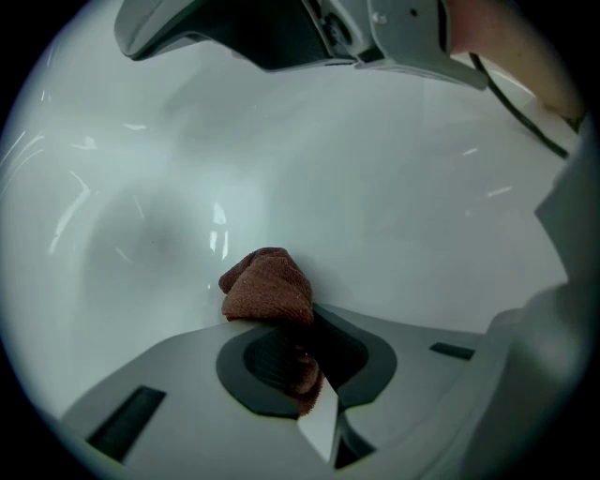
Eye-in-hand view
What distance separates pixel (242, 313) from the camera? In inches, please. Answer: Somewhere near 3.0 inches.
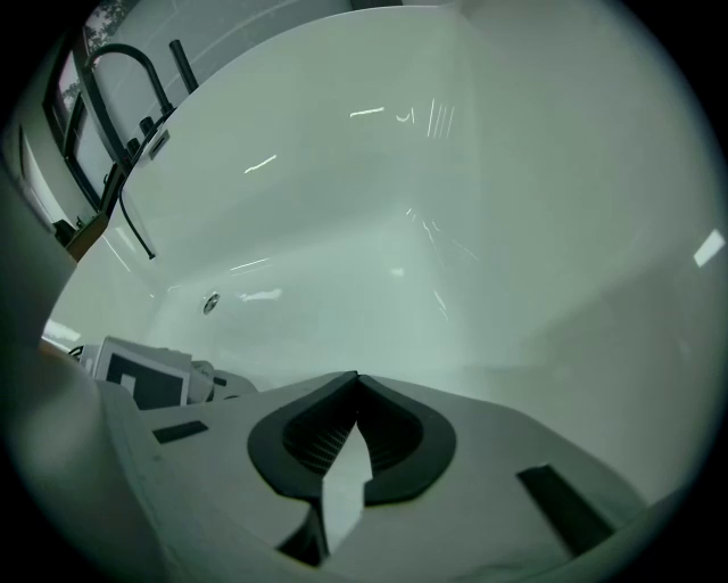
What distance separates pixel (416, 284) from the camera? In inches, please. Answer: Somewhere near 11.3 inches.
